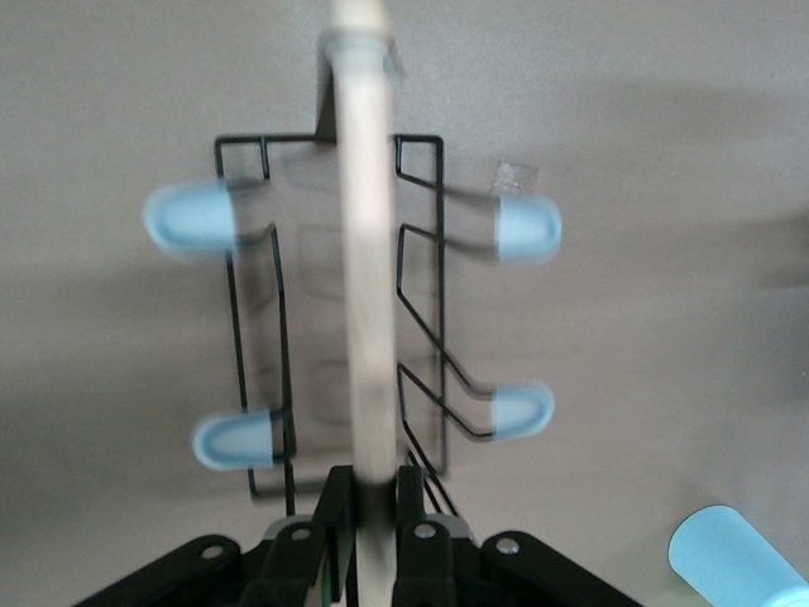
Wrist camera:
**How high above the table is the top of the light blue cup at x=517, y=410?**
157 mm.

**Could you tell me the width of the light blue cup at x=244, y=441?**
25 mm.

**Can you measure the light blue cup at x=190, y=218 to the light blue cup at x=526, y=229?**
105 mm.

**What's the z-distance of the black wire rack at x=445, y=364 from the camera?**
342 mm.

